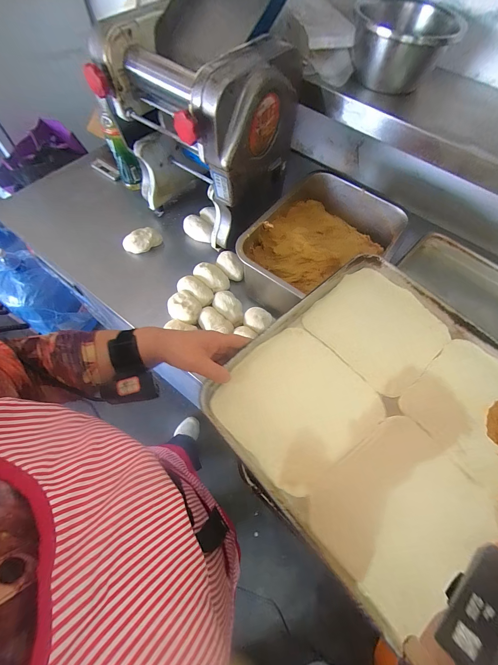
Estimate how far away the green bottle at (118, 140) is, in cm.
70.7
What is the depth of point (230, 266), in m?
0.647
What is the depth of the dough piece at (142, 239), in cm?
68.6
